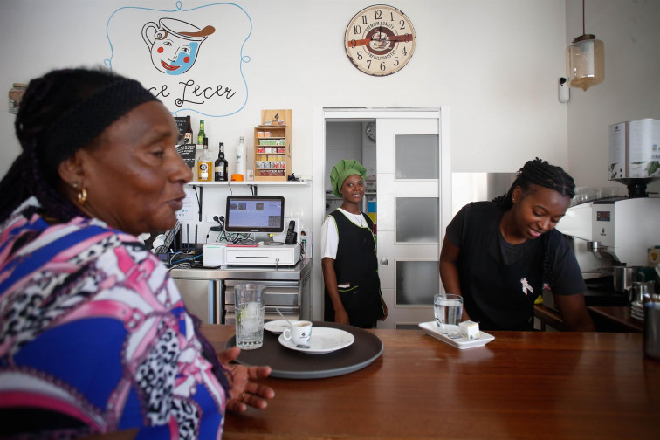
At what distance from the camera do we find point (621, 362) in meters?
1.10

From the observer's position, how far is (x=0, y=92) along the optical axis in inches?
143

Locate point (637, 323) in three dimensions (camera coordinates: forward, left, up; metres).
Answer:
(1.50, -1.20, -0.40)

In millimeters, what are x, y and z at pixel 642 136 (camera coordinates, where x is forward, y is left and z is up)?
(2027, -1643, 439)

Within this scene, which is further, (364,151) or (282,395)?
(364,151)

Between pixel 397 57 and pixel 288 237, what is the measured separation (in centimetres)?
184

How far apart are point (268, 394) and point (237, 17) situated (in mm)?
3500

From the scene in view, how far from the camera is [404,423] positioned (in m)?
0.77

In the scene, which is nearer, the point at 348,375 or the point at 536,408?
the point at 536,408

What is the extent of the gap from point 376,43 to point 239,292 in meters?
2.92

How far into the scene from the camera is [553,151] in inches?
132

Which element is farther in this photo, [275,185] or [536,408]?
[275,185]

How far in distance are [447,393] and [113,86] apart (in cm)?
94

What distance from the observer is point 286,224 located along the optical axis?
3428 millimetres

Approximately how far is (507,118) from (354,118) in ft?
4.40

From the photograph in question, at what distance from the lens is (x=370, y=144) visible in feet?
18.9

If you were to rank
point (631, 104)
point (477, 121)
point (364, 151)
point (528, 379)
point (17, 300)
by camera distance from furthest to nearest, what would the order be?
point (364, 151) → point (477, 121) → point (631, 104) → point (528, 379) → point (17, 300)

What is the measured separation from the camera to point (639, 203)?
2.04 meters

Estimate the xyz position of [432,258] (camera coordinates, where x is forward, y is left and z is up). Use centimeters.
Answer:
(343, -91, -35)

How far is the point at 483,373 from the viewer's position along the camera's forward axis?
40.3 inches

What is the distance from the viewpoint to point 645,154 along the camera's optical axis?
6.68ft

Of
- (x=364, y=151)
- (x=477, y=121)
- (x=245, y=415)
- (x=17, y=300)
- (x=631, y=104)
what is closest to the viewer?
(x=17, y=300)

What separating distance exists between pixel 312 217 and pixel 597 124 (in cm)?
235
